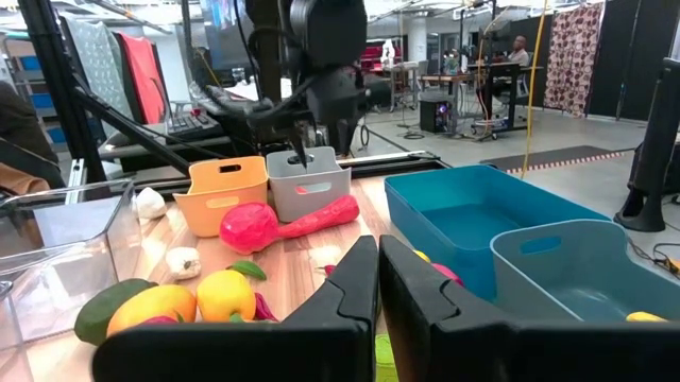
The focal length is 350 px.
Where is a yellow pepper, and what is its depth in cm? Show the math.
Pixel: (230, 295)
Edge pixels: (197, 295), (255, 295)
Apparent size = 255 - 197 = 58 px
True size: about 5.4 cm
Distance from the camera = focal length * true size / apparent size = 350 * 5.4 / 58 = 32.6 cm
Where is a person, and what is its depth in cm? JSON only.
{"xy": [519, 52], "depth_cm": 465.1}
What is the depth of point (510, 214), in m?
0.54
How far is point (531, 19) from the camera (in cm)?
469.5
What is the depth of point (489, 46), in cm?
452.4
